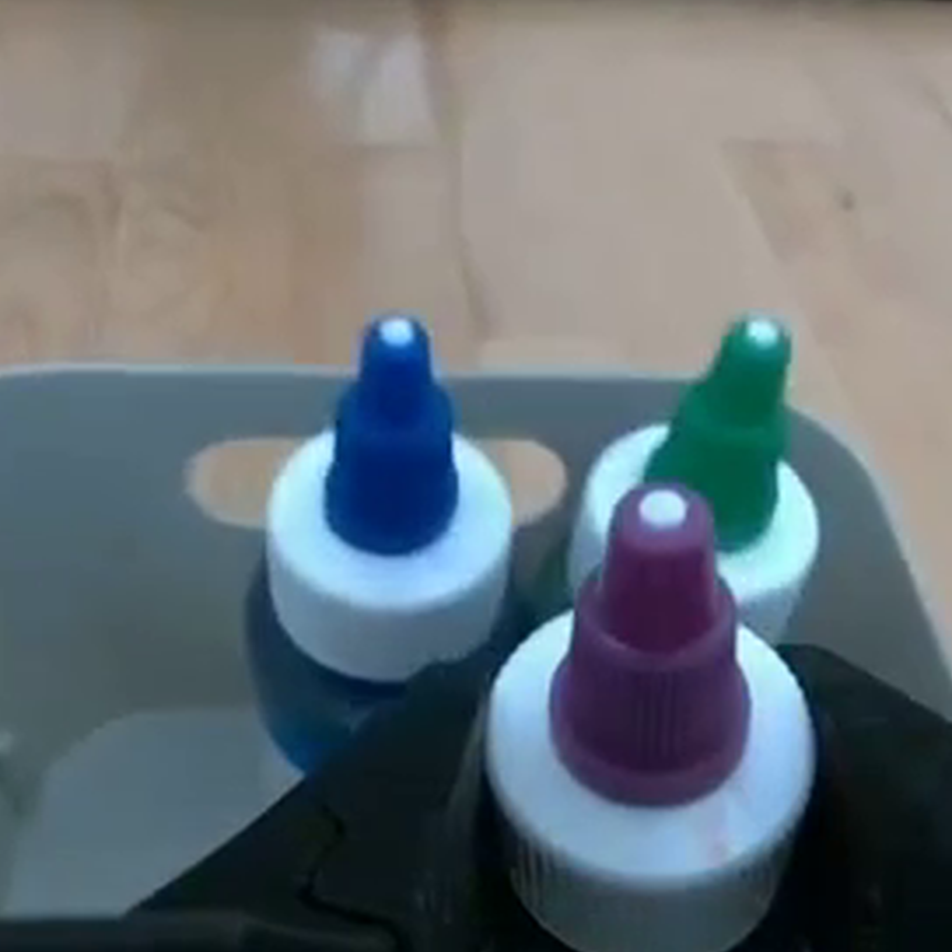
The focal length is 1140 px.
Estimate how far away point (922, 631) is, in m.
0.14
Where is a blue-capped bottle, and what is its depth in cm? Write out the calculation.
Location: (386, 526)
Edges: (265, 561), (509, 535)
Apparent size = √((509 - 265)² + (561 - 535)²) = 245 px
True size ≈ 2.5 cm
Distance = focal length · true size / apparent size = 1140 · 2.5 / 245 = 11.6 cm
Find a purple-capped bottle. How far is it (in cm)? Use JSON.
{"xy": [649, 782], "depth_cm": 8.2}
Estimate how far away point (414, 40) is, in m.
0.40
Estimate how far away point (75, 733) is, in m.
0.20
